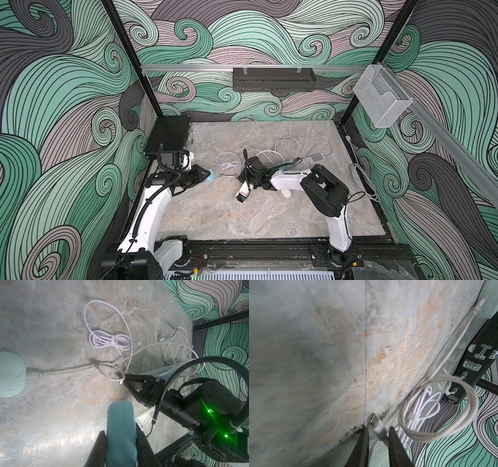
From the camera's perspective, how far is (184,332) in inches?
25.86

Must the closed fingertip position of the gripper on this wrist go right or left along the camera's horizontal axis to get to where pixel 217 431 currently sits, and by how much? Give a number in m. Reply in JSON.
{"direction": "right", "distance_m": 0.195}

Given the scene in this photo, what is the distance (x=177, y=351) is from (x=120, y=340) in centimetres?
41.5

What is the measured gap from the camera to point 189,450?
70.2 cm

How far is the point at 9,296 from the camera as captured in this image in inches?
6.22

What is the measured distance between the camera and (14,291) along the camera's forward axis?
0.531 ft

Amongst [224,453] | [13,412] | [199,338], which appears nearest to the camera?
[13,412]

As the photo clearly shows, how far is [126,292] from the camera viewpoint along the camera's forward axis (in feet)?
1.078

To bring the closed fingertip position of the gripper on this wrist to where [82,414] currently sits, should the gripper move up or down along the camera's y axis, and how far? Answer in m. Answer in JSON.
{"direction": "down", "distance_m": 0.037}

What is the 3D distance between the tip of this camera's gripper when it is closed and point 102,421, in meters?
0.193

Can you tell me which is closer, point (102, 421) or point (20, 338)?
point (20, 338)

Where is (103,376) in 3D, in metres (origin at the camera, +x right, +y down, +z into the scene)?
(-0.054, 0.007, 0.272)

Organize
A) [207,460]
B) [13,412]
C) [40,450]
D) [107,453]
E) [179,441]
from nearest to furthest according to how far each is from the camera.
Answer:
[107,453] < [13,412] < [40,450] < [179,441] < [207,460]

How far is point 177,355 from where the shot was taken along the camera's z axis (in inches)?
23.00

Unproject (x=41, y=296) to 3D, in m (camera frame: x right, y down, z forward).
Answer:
(-0.150, -0.130, 0.185)

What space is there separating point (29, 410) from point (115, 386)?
0.618ft

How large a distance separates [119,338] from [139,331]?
0.324 feet

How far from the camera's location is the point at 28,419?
6.73 inches

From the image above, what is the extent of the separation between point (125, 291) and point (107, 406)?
0.325 meters

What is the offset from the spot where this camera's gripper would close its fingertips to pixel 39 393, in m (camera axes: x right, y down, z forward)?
(-0.149, -0.019, 0.087)

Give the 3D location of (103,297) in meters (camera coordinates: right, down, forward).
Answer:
(-0.055, -0.183, 0.272)

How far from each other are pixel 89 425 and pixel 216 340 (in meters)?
0.901

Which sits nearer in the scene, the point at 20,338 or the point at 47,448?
the point at 20,338

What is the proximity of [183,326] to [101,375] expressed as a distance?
2.027ft

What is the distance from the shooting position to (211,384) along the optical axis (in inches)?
8.28

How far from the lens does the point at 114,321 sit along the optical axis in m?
0.295

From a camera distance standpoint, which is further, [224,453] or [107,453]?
[224,453]
